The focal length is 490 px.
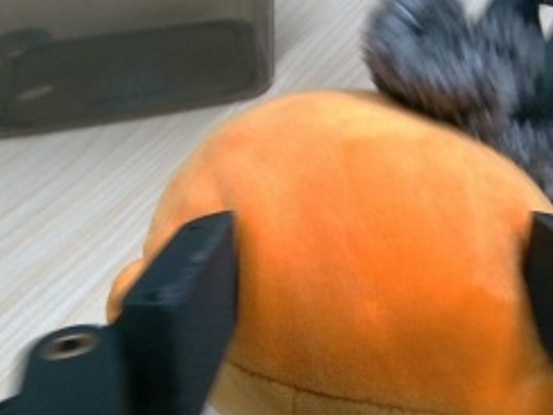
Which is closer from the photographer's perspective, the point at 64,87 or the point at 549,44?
the point at 549,44

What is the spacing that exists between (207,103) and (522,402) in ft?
0.951

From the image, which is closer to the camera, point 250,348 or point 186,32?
point 250,348

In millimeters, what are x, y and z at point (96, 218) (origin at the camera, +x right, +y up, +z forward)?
(-95, -6, 276)

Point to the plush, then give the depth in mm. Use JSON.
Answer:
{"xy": [366, 270], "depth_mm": 88}

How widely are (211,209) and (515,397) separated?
6.9 cm

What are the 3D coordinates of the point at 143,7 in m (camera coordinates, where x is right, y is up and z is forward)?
(-0.072, 0.110, 0.284)

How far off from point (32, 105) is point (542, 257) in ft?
1.022

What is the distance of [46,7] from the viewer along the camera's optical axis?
276 millimetres

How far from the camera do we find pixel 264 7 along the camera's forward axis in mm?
300

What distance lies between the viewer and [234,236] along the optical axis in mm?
97

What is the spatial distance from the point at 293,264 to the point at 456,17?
0.254 feet

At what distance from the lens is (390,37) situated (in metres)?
0.117

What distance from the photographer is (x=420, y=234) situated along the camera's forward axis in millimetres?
87

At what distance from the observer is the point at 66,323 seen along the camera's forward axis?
0.765ft

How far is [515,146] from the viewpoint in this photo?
120mm

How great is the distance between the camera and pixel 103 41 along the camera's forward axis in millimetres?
294

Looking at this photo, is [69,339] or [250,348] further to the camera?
[250,348]
